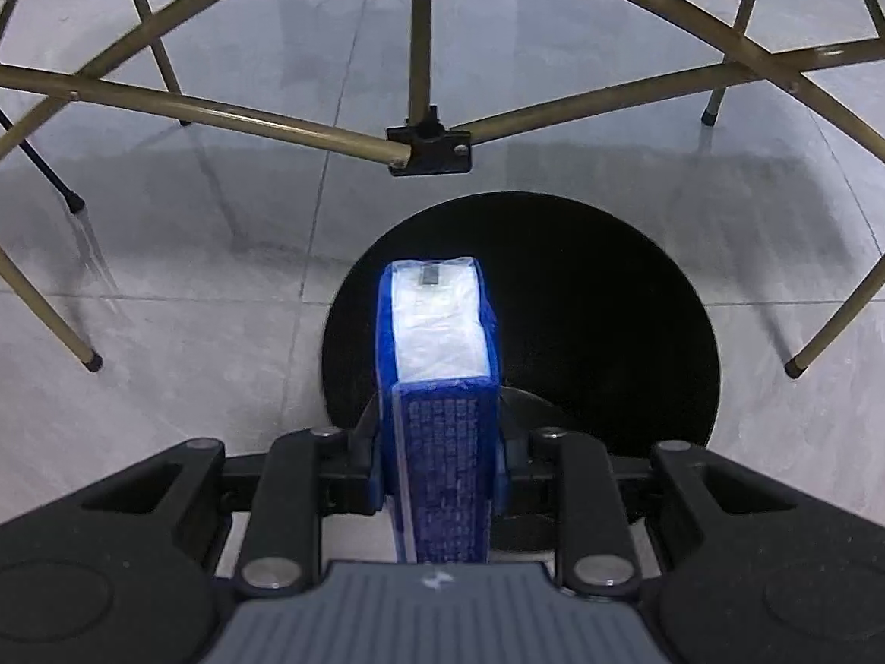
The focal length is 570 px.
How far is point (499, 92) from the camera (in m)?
0.83
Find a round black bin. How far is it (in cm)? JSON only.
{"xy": [605, 331], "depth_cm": 39.7}
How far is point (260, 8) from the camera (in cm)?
101.4
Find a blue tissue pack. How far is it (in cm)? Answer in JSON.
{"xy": [436, 335], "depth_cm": 11.6}
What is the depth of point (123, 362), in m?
0.58
